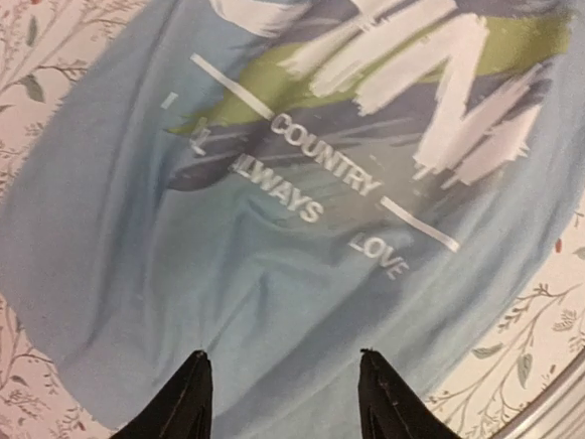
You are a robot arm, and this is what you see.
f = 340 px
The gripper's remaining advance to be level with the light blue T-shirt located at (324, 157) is 0.123 m.
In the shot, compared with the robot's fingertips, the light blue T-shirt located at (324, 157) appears higher.
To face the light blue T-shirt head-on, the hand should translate 0.022 m to the right and 0.021 m up.
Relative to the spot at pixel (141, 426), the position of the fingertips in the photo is higher.
